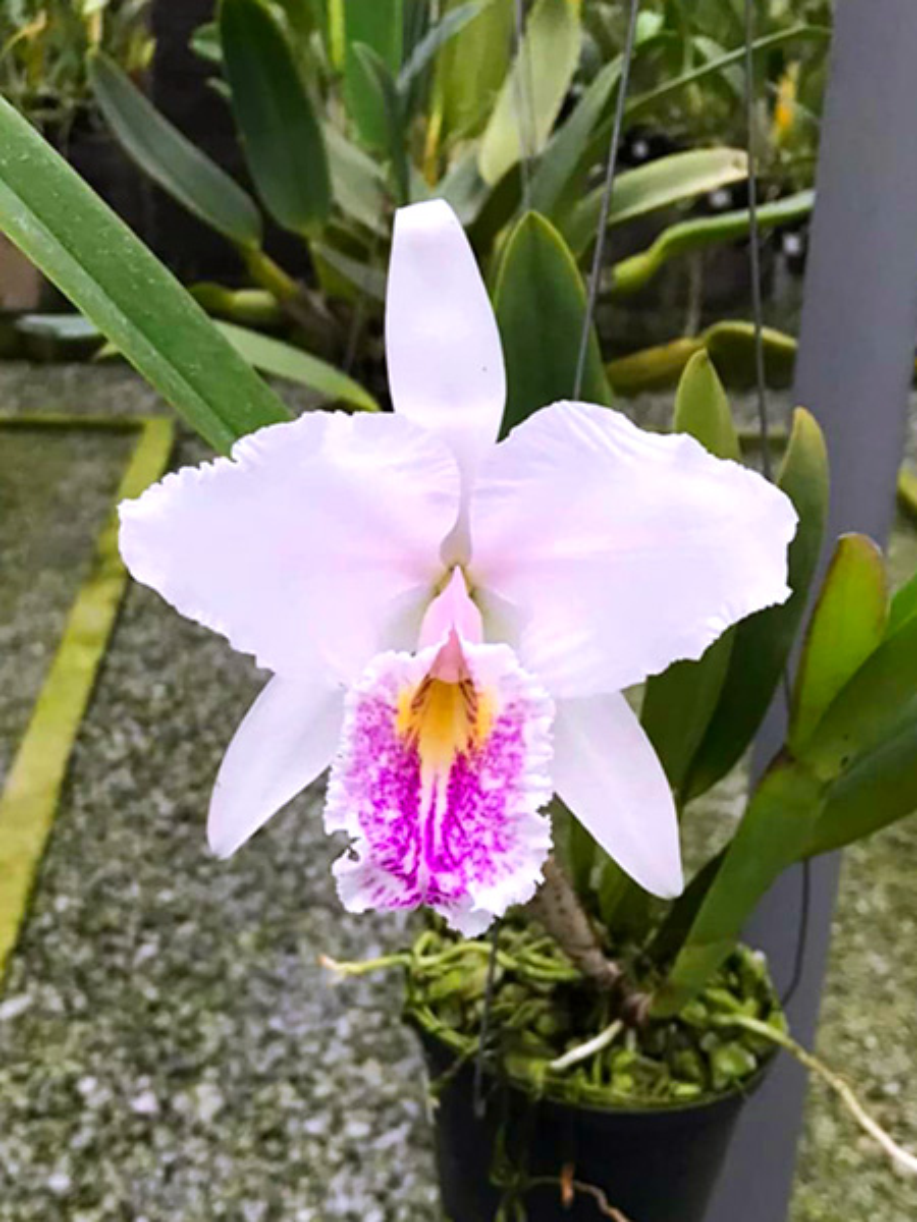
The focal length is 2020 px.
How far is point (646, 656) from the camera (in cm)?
41.6
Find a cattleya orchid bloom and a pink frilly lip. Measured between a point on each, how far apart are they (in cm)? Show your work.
Cattleya orchid bloom: at (457, 605), depth ≈ 42.3 cm
Pink frilly lip: at (445, 774), depth ≈ 42.0 cm
Offset in the image plane ≈ 3.5 cm
Depth offset = 42.3 − 42.0 = 0.3 cm
Distance = √(offset in the image plane² + depth offset²) = √(3.5² + 0.3²) = 3.5 cm
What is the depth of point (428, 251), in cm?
41.3
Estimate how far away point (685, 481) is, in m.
0.402
